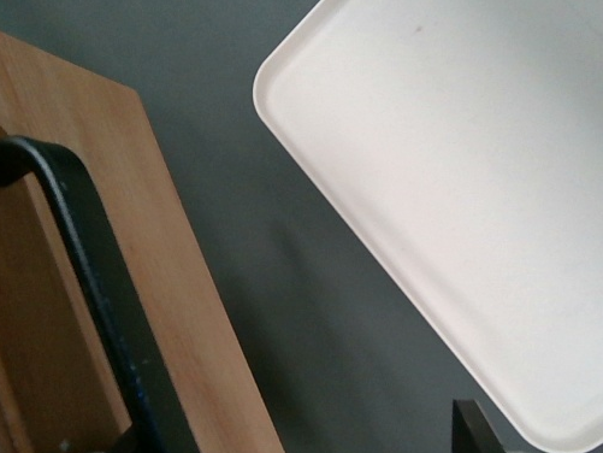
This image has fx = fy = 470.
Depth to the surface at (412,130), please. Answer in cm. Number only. 34.8
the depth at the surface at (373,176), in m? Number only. 0.360
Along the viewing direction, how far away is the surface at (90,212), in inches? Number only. 5.0
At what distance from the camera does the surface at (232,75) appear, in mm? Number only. 403
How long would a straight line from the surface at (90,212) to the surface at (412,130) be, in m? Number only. 0.270
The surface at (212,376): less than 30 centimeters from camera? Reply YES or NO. YES.
